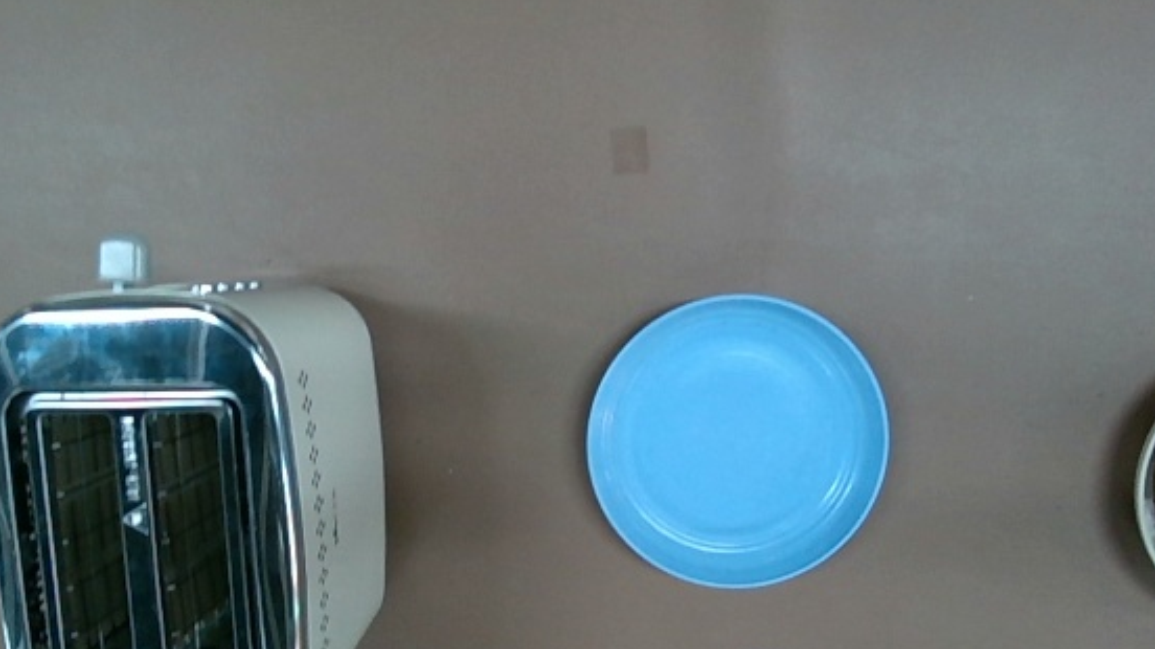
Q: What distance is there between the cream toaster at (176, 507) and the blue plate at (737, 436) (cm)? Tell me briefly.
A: About 35 centimeters apart.
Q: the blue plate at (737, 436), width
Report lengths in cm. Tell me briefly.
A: Somewhere near 20 centimeters.
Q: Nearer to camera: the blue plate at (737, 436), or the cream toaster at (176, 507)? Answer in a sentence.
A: Pretty sure it's the cream toaster.
